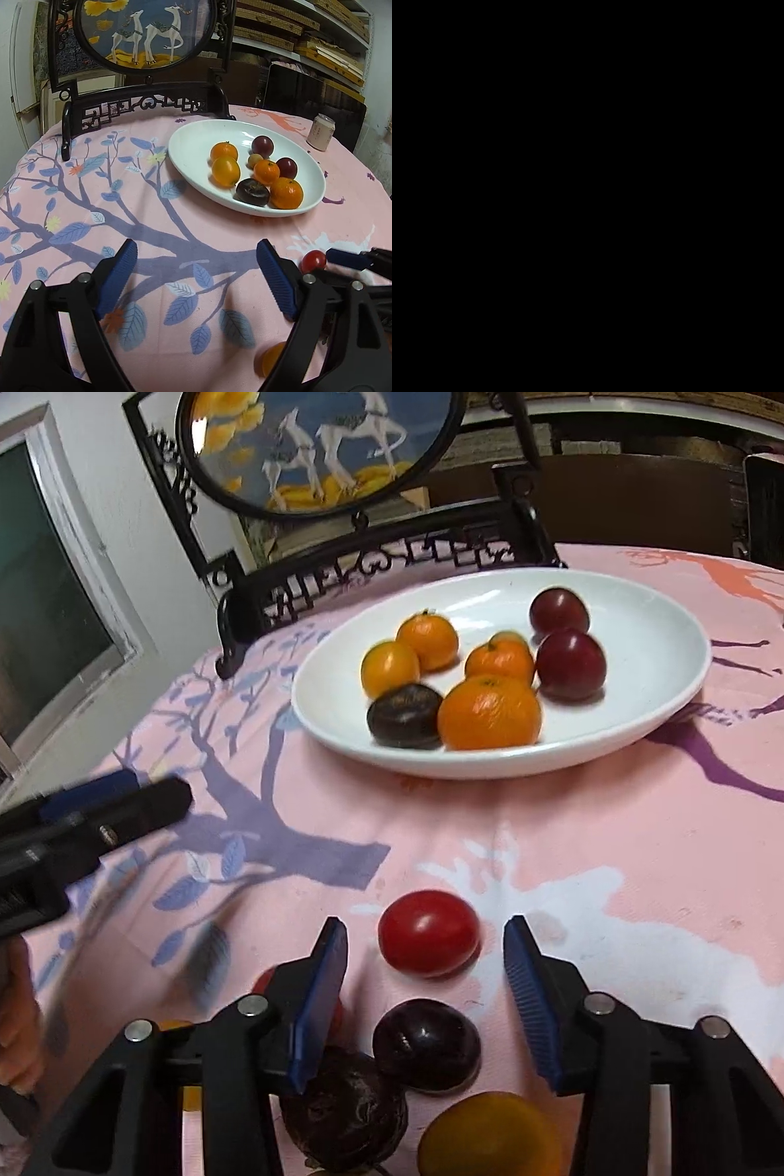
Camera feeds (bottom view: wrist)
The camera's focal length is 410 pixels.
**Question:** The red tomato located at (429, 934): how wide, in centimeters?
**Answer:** 3.3 cm

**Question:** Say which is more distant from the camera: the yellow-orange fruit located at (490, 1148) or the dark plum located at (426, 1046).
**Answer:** The dark plum

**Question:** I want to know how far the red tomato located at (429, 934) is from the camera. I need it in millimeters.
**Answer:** 121 mm

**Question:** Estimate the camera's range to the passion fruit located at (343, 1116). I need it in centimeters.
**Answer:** 9.1 cm

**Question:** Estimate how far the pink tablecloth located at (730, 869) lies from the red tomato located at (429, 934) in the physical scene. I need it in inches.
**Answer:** 4.6 in

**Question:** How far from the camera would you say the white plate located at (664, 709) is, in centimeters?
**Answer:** 13.5 cm

